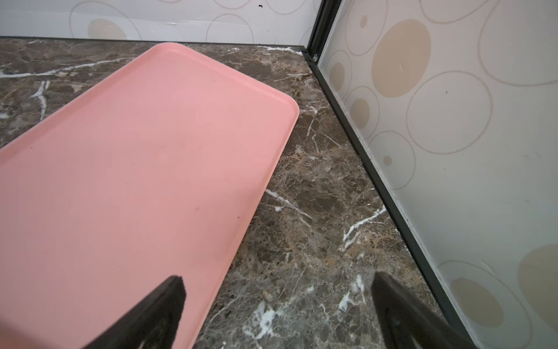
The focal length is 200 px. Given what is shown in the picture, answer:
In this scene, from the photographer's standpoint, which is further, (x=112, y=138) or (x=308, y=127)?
(x=308, y=127)

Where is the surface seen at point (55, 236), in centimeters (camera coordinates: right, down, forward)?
(-21.8, 5.8, 19.0)

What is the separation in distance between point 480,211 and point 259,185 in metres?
0.28

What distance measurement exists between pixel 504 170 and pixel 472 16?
17.2 centimetres

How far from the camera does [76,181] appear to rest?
21.6 cm

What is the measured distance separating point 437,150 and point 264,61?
336mm

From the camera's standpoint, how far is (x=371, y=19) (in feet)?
1.16

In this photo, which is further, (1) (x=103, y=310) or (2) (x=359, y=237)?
(2) (x=359, y=237)

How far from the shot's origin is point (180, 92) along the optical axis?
30.6 centimetres

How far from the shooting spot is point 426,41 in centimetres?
27.5

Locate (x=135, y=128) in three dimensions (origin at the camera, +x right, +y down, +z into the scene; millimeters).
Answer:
(-192, -55, 261)

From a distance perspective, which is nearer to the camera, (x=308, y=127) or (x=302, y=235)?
(x=302, y=235)

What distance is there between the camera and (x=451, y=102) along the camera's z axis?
25.9 centimetres

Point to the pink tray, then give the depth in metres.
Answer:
[136, 166], 0.238 metres

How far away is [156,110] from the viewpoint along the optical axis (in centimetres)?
28.1

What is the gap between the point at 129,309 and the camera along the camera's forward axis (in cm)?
17.6

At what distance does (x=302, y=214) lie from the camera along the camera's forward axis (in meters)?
0.26

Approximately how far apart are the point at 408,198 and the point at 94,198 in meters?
0.44
